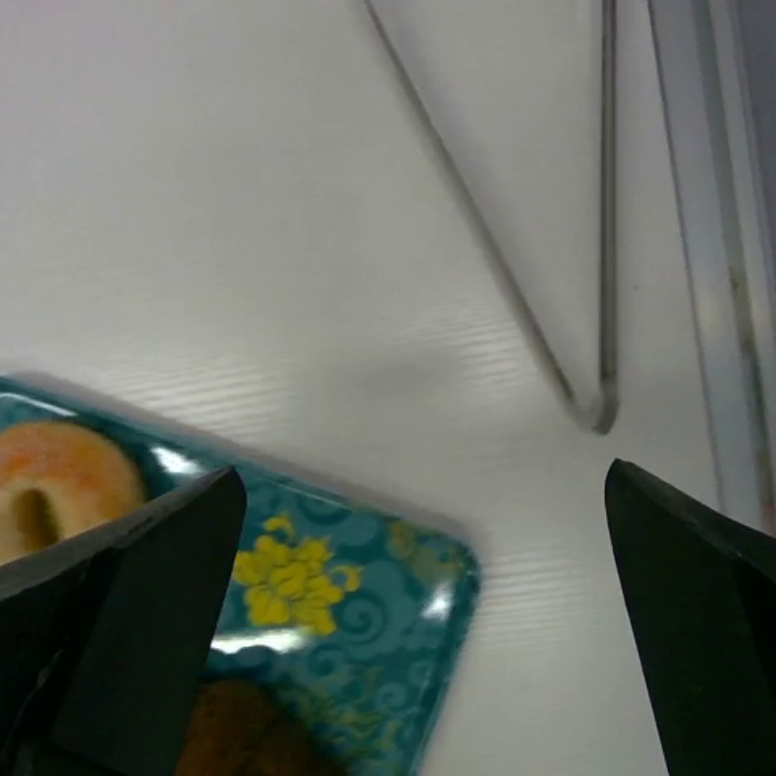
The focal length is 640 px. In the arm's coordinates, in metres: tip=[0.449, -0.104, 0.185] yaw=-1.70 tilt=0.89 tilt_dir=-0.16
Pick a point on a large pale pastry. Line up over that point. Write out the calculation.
Large pale pastry: pixel (46, 480)
Spot straight below the gripper: (422, 436)
Gap right in the image ≈ -0.161 m
Gap up in the image ≈ -0.015 m
Image right, in the arm's axes = (cos(yaw), sin(yaw)) = (cos(-1.70), sin(-1.70)) = (-0.129, -0.992)
Image up, in the arm's axes = (-sin(yaw), cos(yaw)) = (0.992, -0.129)
Move = gap right × image right + gap up × image up = -0.161 × (-0.129, -0.992) + (-0.015) × (0.992, -0.129) = (0.006, 0.162) m
New position = tip + move = (0.449, -0.104) + (0.006, 0.162) = (0.455, 0.058) m
Distance to move = √(0.006² + 0.162²) = 0.162 m
Lined up to begin with (within 0.02 m)? 0.162 ≥ 0.02, so no
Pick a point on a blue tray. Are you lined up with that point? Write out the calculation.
Blue tray: pixel (351, 602)
Spot straight below the gripper: (422, 436)
Gap right in the image ≈ -0.036 m
Gap up in the image ≈ -0.080 m
Image right, in the arm's axes = (cos(yaw), sin(yaw)) = (cos(-1.70), sin(-1.70)) = (-0.129, -0.992)
Image up, in the arm's axes = (-sin(yaw), cos(yaw)) = (0.992, -0.129)
Move = gap right × image right + gap up × image up = -0.036 × (-0.129, -0.992) + (-0.080) × (0.992, -0.129) = (-0.075, 0.046) m
New position = tip + move = (0.449, -0.104) + (-0.075, 0.046) = (0.374, -0.058) m
Distance to move = √((-0.075)² + 0.046²) = 0.088 m
Lined up (within 0.02 m)? 0.088 ≥ 0.02, so no
